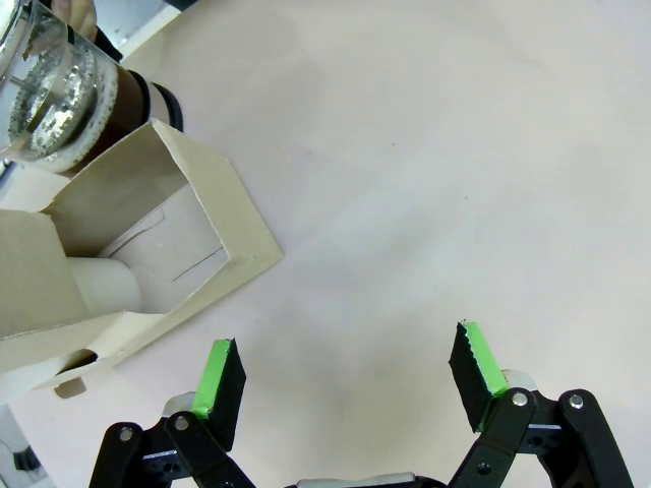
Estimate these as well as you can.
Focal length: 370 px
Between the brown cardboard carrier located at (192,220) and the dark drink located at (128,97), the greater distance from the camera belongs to the brown cardboard carrier.
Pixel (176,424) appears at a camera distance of 88 millimeters.
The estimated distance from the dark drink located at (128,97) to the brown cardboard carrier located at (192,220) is 100 millimeters.
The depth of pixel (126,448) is 81 millimeters.
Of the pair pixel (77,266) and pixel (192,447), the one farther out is pixel (77,266).
